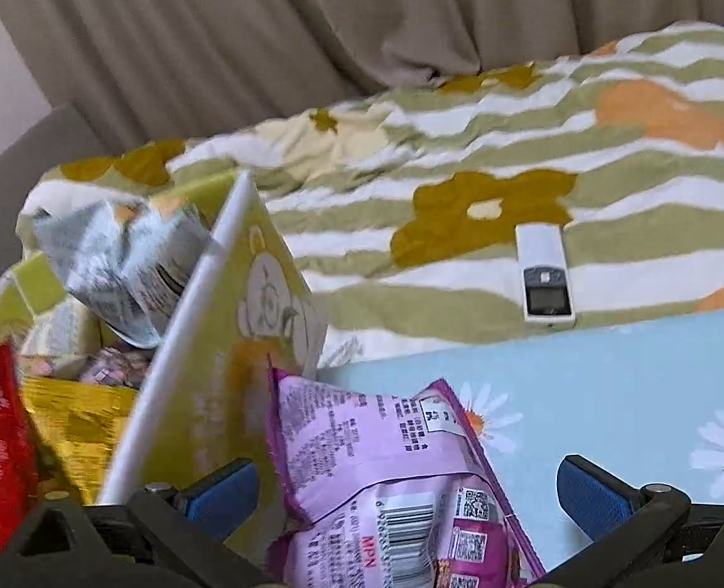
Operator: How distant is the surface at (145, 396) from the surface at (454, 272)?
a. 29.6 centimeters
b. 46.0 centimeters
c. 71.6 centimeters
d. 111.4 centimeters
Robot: b
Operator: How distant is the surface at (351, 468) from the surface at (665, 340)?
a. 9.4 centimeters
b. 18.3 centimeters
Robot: b
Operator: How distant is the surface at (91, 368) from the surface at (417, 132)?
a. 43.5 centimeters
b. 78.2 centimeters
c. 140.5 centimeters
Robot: b
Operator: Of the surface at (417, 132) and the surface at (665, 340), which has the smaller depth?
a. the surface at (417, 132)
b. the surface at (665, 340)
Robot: b
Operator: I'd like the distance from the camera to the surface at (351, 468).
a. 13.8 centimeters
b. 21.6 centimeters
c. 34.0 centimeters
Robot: a
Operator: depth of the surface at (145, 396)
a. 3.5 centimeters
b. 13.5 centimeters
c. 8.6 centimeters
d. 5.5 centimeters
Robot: b
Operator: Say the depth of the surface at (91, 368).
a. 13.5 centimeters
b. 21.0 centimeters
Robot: b
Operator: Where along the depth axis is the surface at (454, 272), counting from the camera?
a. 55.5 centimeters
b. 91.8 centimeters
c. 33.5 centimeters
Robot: a
